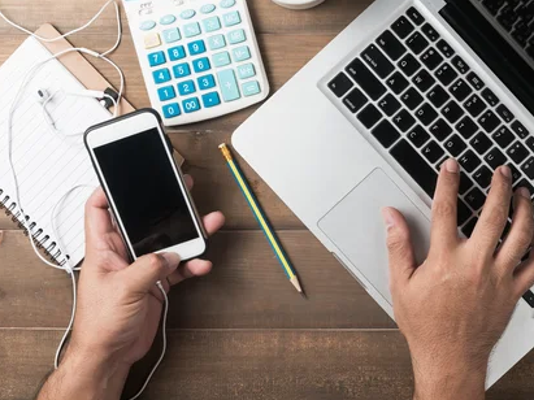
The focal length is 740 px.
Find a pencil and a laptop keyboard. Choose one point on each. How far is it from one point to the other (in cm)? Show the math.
Pencil: at (260, 217), depth ≈ 66.6 cm
Laptop keyboard: at (467, 131), depth ≈ 63.7 cm
Gap in the image plane ≈ 19.5 cm
Depth gap = 66.6 - 63.7 = 2.9 cm
Distance = sqrt(gap in the image plane^2 + depth gap^2) = sqrt(19.5^2 + 2.9^2) = 19.7 cm
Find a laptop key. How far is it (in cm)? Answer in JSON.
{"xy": [415, 166], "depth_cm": 63.7}
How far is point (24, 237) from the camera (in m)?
0.68
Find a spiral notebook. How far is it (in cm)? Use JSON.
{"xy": [33, 142], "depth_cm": 67.4}
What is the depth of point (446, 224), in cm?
60.9
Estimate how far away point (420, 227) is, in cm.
64.7
